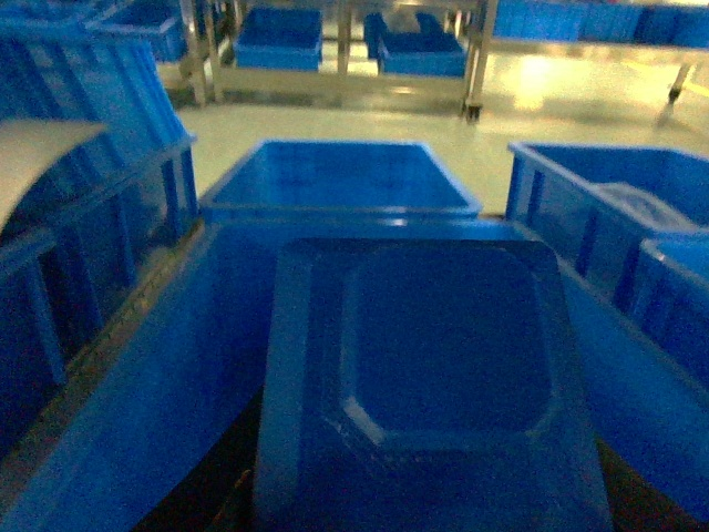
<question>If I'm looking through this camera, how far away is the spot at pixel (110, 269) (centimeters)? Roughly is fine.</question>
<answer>56</answer>
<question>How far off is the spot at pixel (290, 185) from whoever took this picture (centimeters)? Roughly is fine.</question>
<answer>89</answer>
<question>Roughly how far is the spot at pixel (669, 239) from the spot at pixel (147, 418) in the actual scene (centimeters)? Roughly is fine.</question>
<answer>50</answer>
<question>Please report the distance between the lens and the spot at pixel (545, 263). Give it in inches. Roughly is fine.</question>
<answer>3</answer>
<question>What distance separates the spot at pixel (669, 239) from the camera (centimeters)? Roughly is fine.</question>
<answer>46</answer>
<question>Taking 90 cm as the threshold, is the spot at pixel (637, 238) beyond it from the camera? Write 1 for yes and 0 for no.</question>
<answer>0</answer>
